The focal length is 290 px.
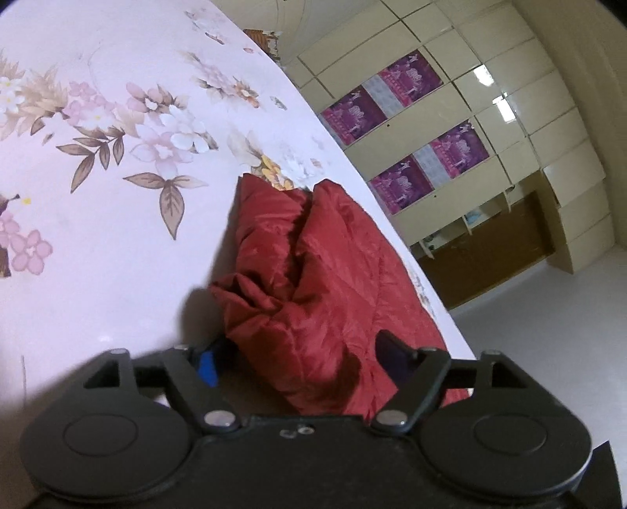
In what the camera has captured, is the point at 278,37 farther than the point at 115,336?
Yes

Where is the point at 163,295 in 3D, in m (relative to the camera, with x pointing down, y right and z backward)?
(0.013, -0.070, -0.136)

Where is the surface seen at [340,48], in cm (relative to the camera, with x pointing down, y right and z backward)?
(-191.7, 31.7, -203.8)

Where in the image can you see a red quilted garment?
(321,282)

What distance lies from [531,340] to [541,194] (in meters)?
1.593

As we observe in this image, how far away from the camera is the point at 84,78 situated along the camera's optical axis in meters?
0.136

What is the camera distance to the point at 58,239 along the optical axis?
0.098 meters

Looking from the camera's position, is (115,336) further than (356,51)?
No

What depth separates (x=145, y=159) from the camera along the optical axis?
16.2 centimetres

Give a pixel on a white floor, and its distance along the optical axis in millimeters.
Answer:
(548, 313), 2373 millimeters

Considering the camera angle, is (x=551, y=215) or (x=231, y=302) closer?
(x=231, y=302)

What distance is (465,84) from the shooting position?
1.905 m

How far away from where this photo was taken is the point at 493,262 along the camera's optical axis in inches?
121.40

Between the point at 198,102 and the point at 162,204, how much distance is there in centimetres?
15.7

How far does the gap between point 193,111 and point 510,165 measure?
286.4 centimetres

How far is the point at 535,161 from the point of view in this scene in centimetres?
200.7

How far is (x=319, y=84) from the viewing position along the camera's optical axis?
7.398ft

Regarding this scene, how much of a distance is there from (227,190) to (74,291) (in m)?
0.147

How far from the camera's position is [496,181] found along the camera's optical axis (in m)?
2.238

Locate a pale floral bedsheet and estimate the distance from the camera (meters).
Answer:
(98, 165), 0.129 meters
